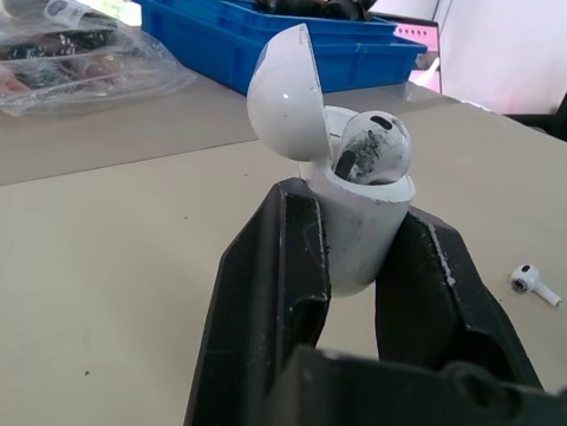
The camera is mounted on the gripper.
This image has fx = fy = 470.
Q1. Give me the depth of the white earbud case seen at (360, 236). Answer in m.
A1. 0.08

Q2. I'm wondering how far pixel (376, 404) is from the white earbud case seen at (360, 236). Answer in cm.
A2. 4

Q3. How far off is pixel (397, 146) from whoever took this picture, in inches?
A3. 3

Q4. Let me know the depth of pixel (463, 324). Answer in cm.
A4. 6

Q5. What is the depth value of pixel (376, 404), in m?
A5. 0.05

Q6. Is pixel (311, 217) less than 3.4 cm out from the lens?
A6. no

